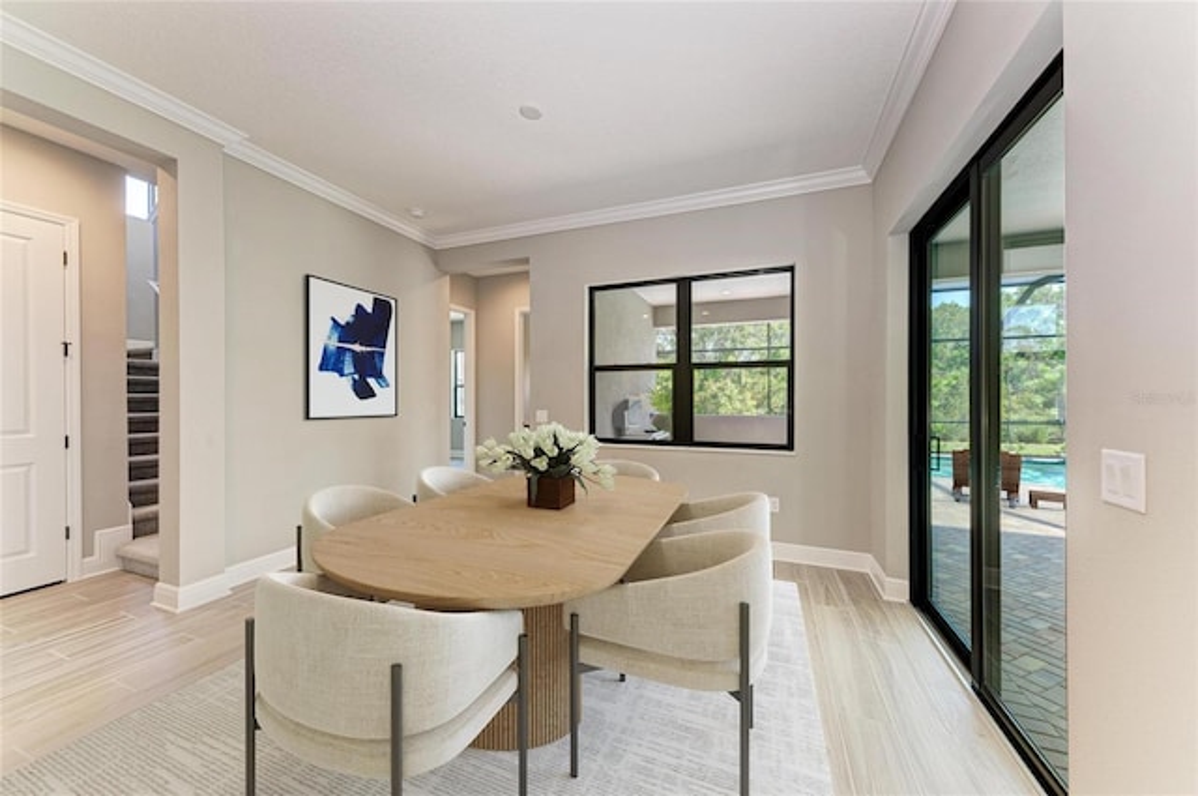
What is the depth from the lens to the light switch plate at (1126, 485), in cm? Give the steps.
Edges: (1123, 450), (1123, 508)
True size across the line of sight ≈ 12.0 cm
Size in the image = 508 - 450 = 58 px
Focal length ≈ 480 px
Depth = focal length × true size / size in the image = 480 × 12.0 / 58 = 99.3 cm
